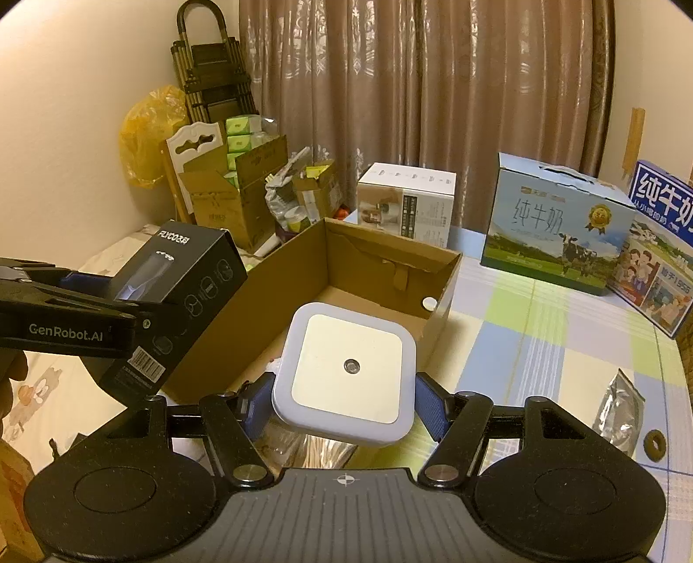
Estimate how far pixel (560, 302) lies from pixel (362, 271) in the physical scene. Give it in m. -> 0.371
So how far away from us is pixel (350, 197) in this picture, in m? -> 1.760
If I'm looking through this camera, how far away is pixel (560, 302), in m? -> 0.506
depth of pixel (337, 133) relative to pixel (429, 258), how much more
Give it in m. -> 1.191
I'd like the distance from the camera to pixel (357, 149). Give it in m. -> 1.596
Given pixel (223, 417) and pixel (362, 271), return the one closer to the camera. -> pixel (223, 417)
